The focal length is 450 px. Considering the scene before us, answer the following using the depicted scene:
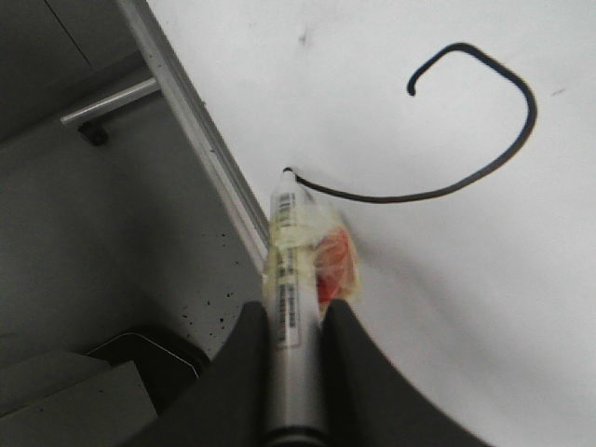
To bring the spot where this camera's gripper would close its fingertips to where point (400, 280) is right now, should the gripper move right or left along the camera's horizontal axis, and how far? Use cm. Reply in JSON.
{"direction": "right", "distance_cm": 3.7}

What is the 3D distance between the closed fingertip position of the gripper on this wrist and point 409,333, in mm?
69

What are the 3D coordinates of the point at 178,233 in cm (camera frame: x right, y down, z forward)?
(-30.4, 4.8, 112.7)

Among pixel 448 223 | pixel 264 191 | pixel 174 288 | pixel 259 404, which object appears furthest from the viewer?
pixel 174 288

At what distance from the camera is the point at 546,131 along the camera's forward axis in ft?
0.439

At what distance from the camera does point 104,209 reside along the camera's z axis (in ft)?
3.802

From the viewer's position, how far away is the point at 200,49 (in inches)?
9.00

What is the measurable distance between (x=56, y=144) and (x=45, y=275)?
0.347 m

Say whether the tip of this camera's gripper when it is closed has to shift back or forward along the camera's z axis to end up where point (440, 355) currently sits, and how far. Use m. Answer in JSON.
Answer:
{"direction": "forward", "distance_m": 0.048}

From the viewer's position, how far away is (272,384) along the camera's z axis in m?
0.090

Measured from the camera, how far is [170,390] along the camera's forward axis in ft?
2.825

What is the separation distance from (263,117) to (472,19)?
3.78 inches

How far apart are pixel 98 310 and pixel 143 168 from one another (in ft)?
1.204

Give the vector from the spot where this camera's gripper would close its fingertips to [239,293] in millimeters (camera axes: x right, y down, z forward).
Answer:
(-146, 157, 957)

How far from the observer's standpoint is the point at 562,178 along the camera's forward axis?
13.3cm

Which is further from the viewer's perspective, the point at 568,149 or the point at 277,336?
the point at 568,149

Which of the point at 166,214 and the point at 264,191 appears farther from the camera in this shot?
the point at 166,214

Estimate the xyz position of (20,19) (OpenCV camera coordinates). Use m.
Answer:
(-0.555, -0.385, 0.908)

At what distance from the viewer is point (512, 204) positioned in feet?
0.467

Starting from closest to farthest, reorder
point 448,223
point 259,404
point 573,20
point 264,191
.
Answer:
point 259,404, point 573,20, point 448,223, point 264,191

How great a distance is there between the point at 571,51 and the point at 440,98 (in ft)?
0.127

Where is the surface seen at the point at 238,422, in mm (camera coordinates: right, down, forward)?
(-9, 30, 66)

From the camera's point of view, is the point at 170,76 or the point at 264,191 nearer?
the point at 264,191

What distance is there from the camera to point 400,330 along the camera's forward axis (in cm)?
17.4

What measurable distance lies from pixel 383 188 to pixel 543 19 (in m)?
0.072

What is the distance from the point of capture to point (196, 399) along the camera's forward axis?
0.072 m

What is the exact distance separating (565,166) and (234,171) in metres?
0.142
